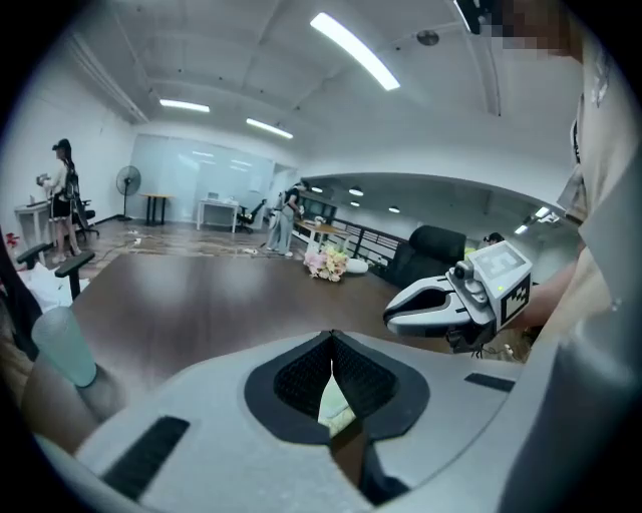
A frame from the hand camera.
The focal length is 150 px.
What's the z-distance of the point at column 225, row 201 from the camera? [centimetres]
Roughly 343.1 centimetres.
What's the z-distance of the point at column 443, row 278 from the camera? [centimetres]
Roughly 19.9 centimetres.
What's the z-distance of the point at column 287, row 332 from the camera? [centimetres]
Roughly 31.2 centimetres.
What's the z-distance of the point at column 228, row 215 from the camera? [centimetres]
Roughly 393.0 centimetres.
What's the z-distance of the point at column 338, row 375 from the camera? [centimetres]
Roughly 9.1 centimetres.
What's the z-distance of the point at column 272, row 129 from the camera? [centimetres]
Roughly 293.9 centimetres.
